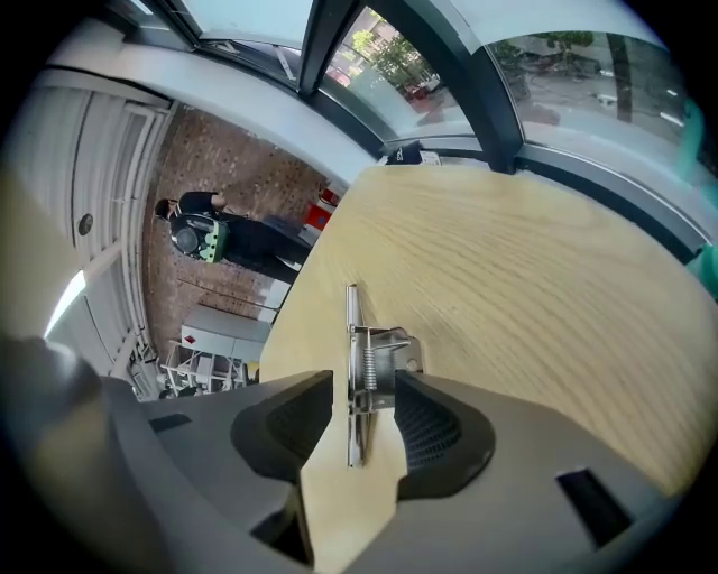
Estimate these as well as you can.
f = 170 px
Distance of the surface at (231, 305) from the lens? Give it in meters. The distance from the camera to the surface at (231, 305) is 2.590 m.
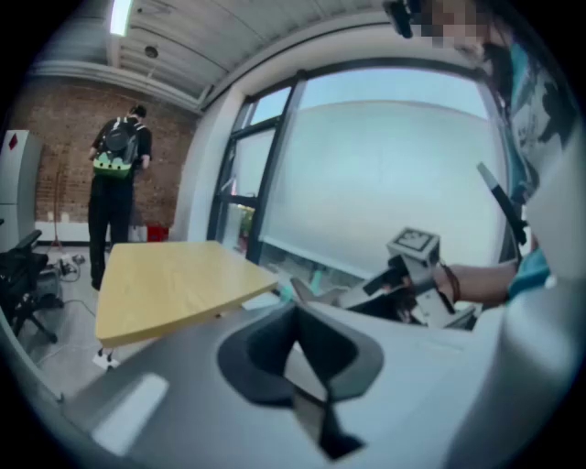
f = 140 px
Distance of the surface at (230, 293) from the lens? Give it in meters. The distance from the camera to the surface at (230, 293) is 0.415 m.
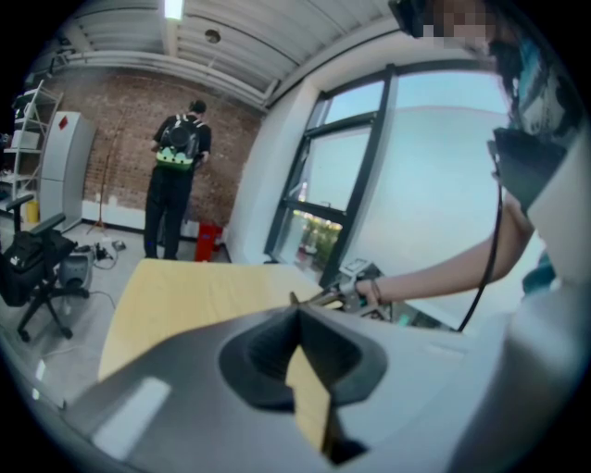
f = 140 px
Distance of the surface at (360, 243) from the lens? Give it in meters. The distance from the camera to the surface at (360, 243) is 0.900 m.
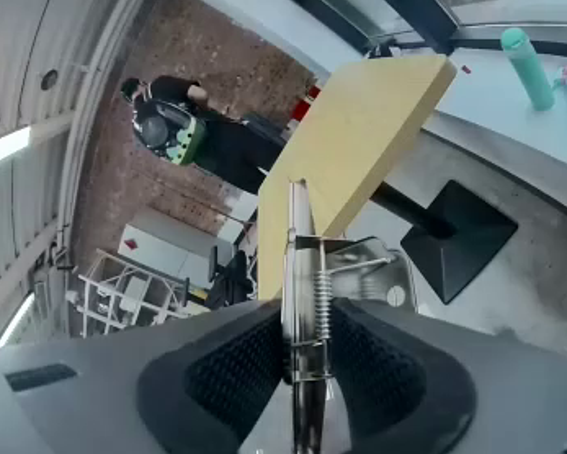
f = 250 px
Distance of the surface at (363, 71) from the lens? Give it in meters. The distance from the camera to the surface at (363, 71) is 0.563 m.
